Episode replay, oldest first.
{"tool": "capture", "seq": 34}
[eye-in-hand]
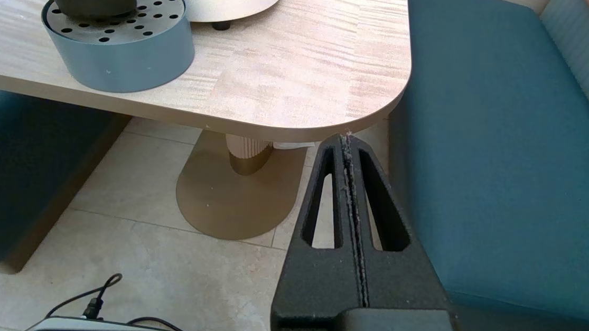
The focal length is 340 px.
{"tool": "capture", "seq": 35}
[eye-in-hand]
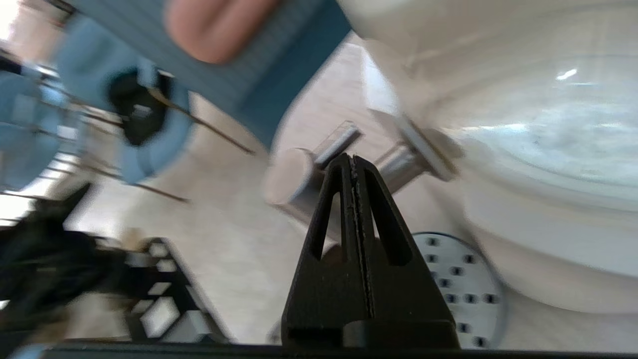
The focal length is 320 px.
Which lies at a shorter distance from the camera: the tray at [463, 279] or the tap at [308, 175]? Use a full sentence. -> Of the tray at [463, 279] and the tap at [308, 175], the shallower in depth is the tap.
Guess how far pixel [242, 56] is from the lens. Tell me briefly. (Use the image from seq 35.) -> In camera coordinates, pixel [242, 56] has a depth of 1073 mm.
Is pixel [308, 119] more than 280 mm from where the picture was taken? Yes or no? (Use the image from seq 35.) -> yes
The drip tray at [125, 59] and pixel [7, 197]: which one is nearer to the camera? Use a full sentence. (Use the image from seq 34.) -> Between pixel [7, 197] and the drip tray at [125, 59], the nearer to the camera turns out to be the drip tray at [125, 59].
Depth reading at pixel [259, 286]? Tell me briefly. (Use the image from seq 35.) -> The image puts pixel [259, 286] at a depth of 1385 mm.
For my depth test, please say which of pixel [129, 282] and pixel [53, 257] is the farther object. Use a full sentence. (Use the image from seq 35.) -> Seen from the camera, of pixel [129, 282] and pixel [53, 257] the further one is pixel [129, 282].
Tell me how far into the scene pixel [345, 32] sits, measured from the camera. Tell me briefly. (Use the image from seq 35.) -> The camera sees pixel [345, 32] at a depth of 981 mm.
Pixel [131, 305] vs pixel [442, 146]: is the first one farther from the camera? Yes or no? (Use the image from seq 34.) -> yes
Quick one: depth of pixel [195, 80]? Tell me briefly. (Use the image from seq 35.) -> Pixel [195, 80] sits 1041 mm from the camera.
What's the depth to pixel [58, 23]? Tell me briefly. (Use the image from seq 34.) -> Pixel [58, 23] appears at a camera distance of 297 mm.
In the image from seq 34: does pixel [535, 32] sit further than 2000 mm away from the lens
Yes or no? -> no
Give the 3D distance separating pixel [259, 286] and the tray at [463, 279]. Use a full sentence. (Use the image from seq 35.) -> Between pixel [259, 286] and the tray at [463, 279], the distance is 1237 mm.
